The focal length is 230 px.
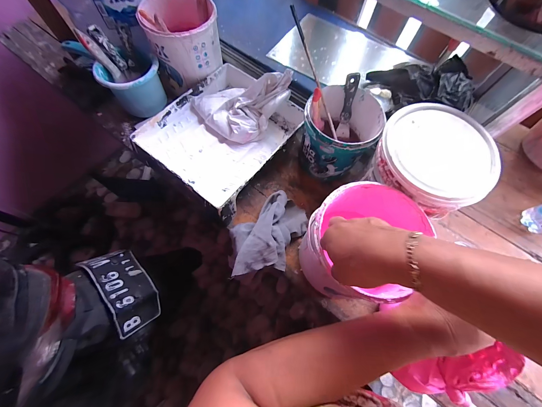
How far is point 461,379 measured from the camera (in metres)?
0.36

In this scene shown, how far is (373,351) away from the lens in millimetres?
241

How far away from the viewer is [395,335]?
24.2cm

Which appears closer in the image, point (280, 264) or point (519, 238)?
point (280, 264)

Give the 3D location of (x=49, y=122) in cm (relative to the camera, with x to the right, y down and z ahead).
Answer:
(-95.2, -34.9, 98.7)

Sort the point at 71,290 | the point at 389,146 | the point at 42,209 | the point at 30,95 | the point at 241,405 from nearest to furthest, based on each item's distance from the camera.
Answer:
the point at 241,405 < the point at 389,146 < the point at 71,290 < the point at 30,95 < the point at 42,209

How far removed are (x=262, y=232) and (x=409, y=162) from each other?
0.939 feet

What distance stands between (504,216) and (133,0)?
3.369 ft

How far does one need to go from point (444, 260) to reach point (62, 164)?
4.792 feet

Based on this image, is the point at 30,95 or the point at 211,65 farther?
the point at 30,95

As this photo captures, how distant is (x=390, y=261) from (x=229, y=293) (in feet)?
3.33

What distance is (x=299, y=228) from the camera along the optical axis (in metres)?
0.50

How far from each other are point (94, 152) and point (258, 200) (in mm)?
1113

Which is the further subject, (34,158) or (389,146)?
(34,158)

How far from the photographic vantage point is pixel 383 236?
220mm

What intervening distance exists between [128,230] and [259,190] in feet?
2.87

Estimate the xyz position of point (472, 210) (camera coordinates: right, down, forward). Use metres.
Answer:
(0.498, 0.018, 0.569)

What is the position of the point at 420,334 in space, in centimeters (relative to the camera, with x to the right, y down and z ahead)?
(15.5, 13.7, 23.9)

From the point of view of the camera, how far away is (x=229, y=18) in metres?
0.76

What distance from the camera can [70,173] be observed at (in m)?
1.13

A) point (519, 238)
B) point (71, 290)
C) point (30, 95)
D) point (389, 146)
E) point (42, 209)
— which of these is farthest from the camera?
point (42, 209)

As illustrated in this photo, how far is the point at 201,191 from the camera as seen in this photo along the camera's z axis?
522 mm

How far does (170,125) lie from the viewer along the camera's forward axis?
0.58 metres
